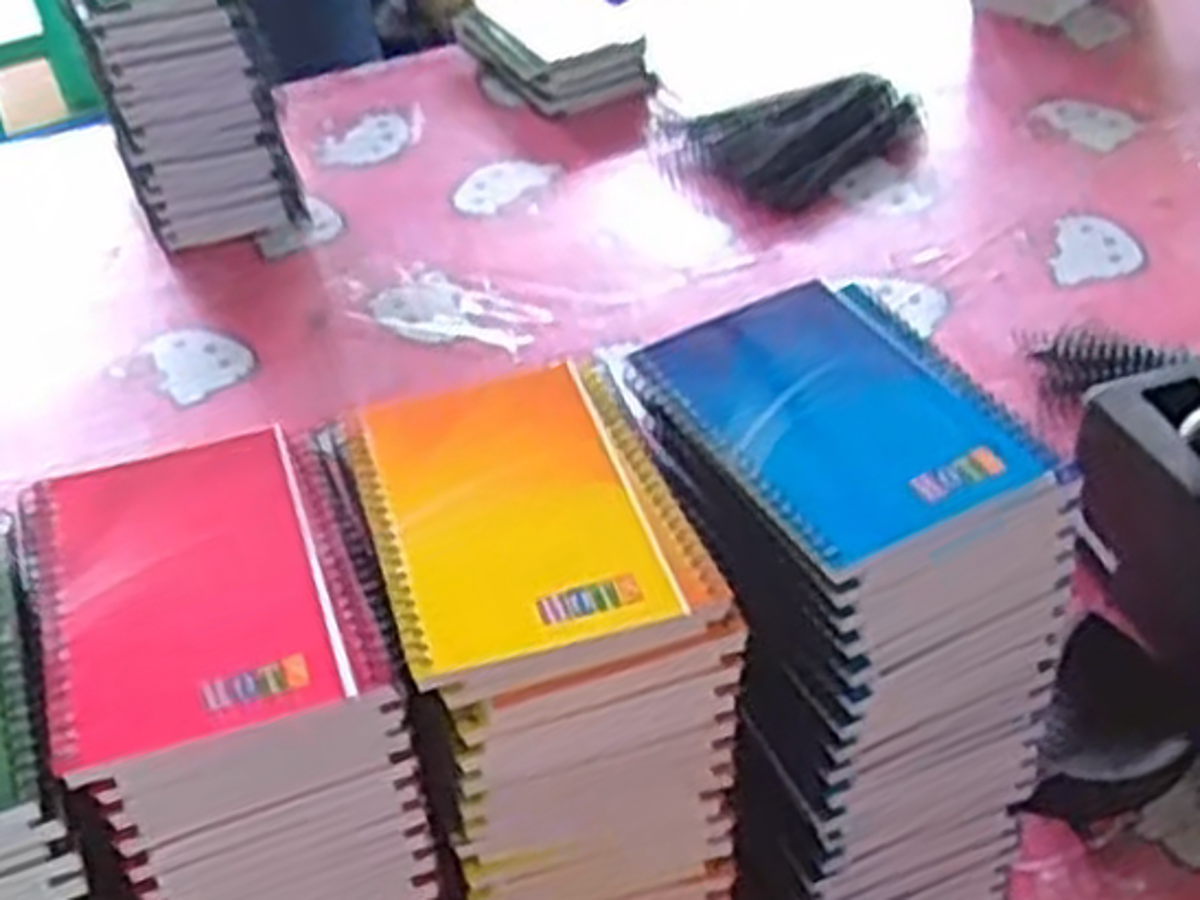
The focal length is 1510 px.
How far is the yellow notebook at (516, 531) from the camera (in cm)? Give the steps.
Edges: (404, 660), (719, 571)
Real size ≈ 10.4 cm
Size in the image = √((719 − 404)² + (660 − 571)²) = 327 px
Depth = focal length × real size ÷ size in the image = 1510 × 10.4 ÷ 327 = 48.0 cm
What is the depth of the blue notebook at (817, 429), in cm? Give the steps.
Edges: (627, 359), (1061, 475)
Real size ≈ 14.8 cm
Size in the image = √((1061 − 627)² + (475 − 359)²) = 449 px
Depth = focal length × real size ÷ size in the image = 1510 × 14.8 ÷ 449 = 49.8 cm
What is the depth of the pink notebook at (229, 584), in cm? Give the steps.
Edges: (44, 694), (366, 598)
Real size ≈ 10.3 cm
Size in the image = √((366 − 44)² + (694 − 598)²) = 336 px
Depth = focal length × real size ÷ size in the image = 1510 × 10.3 ÷ 336 = 46.3 cm
